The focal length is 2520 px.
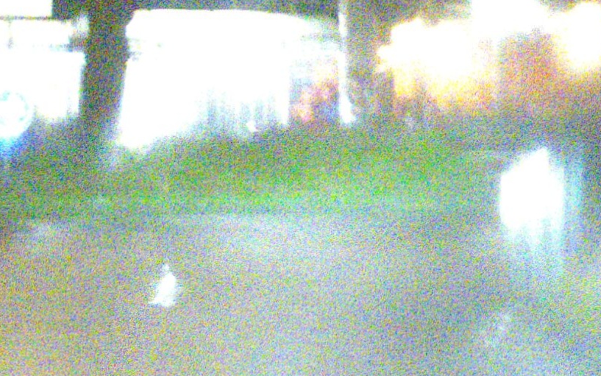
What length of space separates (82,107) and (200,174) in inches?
67.2

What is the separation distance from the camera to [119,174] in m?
32.0

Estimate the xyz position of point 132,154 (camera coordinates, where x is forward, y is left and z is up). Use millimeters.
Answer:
(32092, 2140, 418)

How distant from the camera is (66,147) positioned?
31996mm

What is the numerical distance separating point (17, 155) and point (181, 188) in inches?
83.0

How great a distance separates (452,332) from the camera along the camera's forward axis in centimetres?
1507

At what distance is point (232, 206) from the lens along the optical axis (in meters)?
31.6

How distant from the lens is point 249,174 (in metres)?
32.0

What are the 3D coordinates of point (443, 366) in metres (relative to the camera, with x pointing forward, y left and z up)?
(13.59, -0.77, -0.96)

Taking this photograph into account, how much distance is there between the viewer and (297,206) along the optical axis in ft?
104

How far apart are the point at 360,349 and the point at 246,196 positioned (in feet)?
57.1

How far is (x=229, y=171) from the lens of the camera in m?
32.5

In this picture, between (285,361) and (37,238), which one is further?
(37,238)

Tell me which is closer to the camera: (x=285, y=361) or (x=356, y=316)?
(x=285, y=361)

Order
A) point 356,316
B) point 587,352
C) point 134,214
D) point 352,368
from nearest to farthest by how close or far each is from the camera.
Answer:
point 352,368 < point 587,352 < point 356,316 < point 134,214

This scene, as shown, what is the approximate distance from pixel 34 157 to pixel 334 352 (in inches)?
721

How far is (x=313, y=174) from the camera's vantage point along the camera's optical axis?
3211cm

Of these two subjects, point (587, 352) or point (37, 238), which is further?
point (37, 238)

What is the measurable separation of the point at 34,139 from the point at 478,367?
18.8m

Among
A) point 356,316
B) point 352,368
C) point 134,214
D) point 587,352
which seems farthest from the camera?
point 134,214

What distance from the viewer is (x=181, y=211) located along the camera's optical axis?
105 feet

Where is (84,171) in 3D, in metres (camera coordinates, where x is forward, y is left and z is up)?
(32.00, 2.74, 0.20)

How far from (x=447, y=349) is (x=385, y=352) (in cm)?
64
